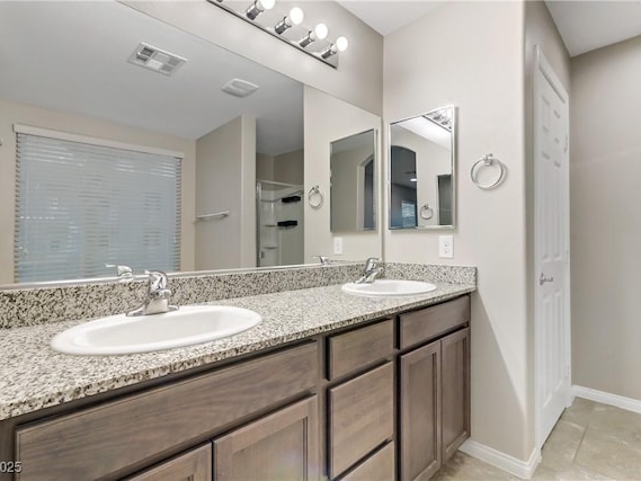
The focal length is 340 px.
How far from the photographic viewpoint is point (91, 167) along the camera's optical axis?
1098 mm

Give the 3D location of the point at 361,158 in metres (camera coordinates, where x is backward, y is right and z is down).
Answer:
(-2.14, 0.25, -0.51)

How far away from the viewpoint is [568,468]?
66.1 inches

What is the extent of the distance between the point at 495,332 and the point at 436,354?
0.43 meters

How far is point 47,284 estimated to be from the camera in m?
1.02

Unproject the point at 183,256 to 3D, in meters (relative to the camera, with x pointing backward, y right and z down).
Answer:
(-1.30, -0.52, 0.06)

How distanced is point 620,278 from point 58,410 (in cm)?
295

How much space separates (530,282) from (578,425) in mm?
1134

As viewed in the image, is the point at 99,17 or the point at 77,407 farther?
the point at 99,17

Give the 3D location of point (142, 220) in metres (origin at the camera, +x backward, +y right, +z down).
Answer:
(-1.20, -0.63, -0.07)

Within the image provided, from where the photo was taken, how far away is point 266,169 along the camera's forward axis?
1633mm

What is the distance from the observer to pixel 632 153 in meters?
2.23

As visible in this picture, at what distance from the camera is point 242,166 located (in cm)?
152

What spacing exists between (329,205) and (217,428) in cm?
138

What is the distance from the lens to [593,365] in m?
2.39

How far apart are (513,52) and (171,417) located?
200 centimetres

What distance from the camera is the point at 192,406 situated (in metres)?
0.73

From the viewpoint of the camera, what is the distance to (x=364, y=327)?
116cm

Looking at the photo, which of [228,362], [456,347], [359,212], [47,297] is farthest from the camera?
[359,212]

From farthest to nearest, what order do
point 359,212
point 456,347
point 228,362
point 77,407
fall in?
point 359,212, point 456,347, point 228,362, point 77,407

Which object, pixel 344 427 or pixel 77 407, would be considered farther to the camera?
pixel 344 427

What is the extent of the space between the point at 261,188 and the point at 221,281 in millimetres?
481

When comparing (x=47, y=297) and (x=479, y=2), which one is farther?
(x=479, y=2)
